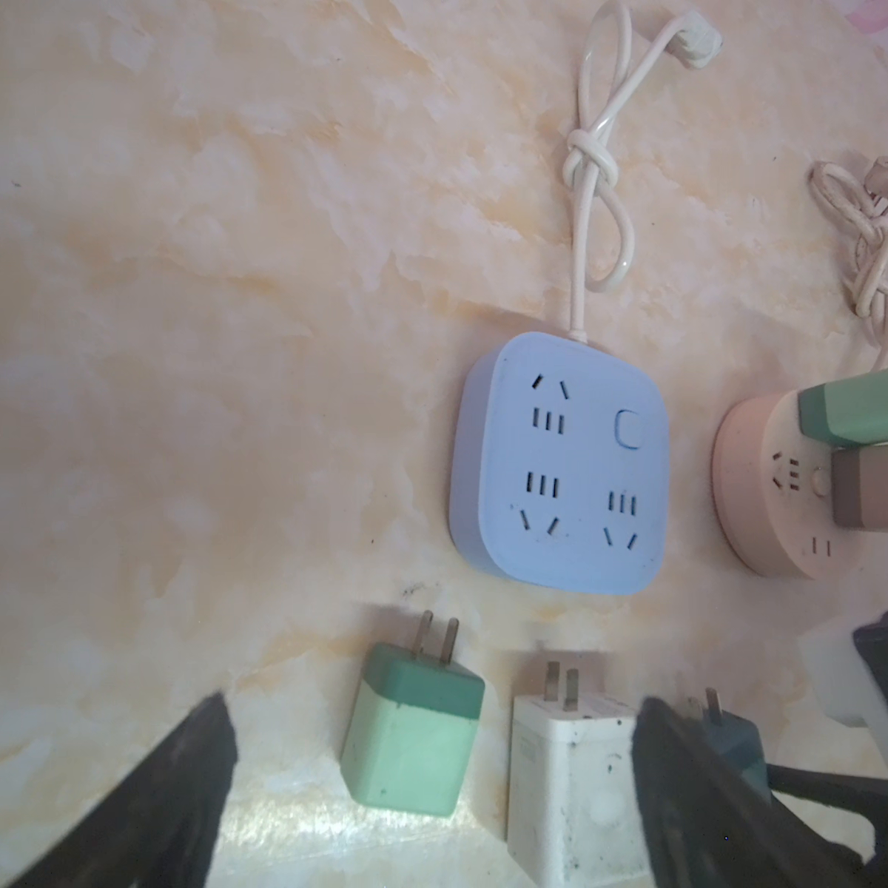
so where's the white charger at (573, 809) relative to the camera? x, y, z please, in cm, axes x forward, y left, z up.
(18.6, -5.5, -12.8)
